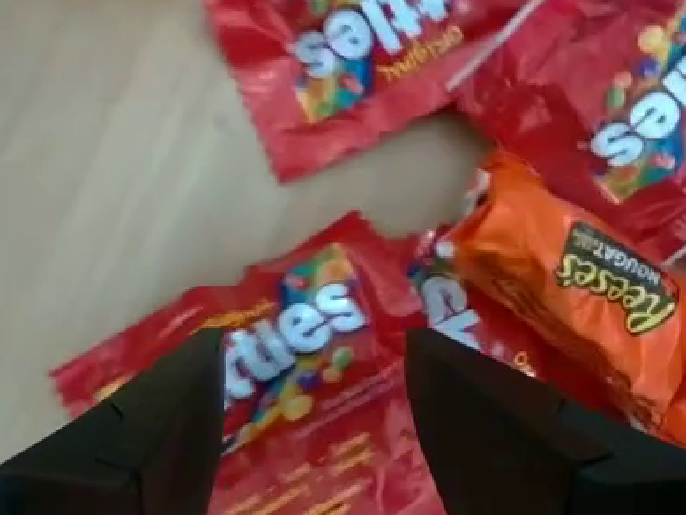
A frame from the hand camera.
Operator: How far is pixel (208, 189) from pixel (314, 133) in mm?
Robot: 28
Operator: Depth of pixel (145, 200) from the viewer in mm?
Robot: 131
Operator: I want to know how far pixel (89, 422) is from the camera. I need it in mm.
Robot: 64
Operator: i need the depth for pixel (406, 39)
I need it in mm.
Robot: 131
Operator: What's the distance to pixel (399, 290) from the camera position in mm?
Robot: 126
